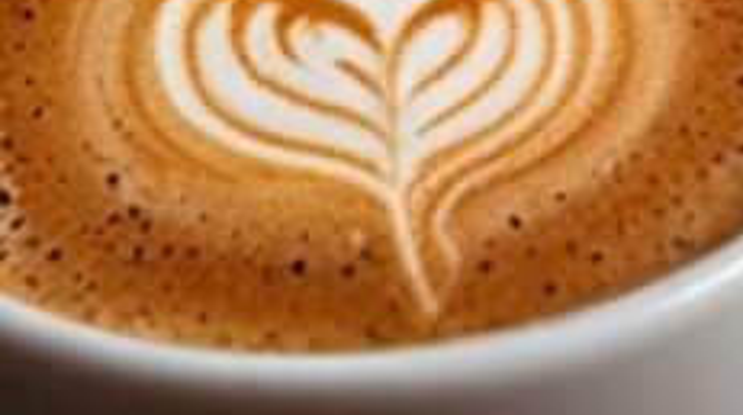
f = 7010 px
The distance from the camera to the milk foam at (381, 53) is 64 centimetres.
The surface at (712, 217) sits 62 centimetres from the camera.
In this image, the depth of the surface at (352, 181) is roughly 63 centimetres.
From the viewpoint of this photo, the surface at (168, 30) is 64 centimetres away.
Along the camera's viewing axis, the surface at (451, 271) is 62 centimetres out.
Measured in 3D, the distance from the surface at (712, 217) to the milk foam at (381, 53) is 4 centimetres.
